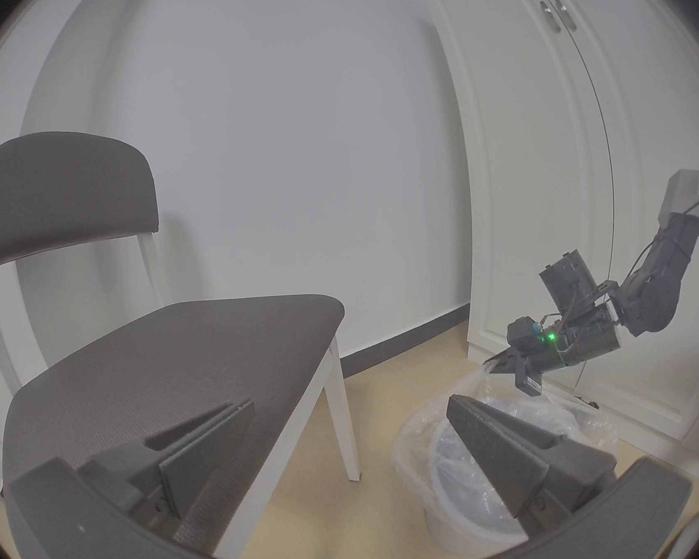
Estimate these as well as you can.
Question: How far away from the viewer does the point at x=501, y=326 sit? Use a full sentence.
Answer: From the viewpoint of this photo, the point at x=501, y=326 is 22.7 in away.

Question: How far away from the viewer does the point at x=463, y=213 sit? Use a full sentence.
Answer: From the viewpoint of this photo, the point at x=463, y=213 is 35.4 in away.

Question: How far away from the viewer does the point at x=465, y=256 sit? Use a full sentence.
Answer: From the viewpoint of this photo, the point at x=465, y=256 is 37.3 in away.

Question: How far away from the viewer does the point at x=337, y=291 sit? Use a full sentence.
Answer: From the viewpoint of this photo, the point at x=337, y=291 is 26.6 in away.

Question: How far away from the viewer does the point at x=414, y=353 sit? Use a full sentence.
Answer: From the viewpoint of this photo, the point at x=414, y=353 is 32.7 in away.

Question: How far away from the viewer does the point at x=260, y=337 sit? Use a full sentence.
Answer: From the viewpoint of this photo, the point at x=260, y=337 is 6.9 in away.

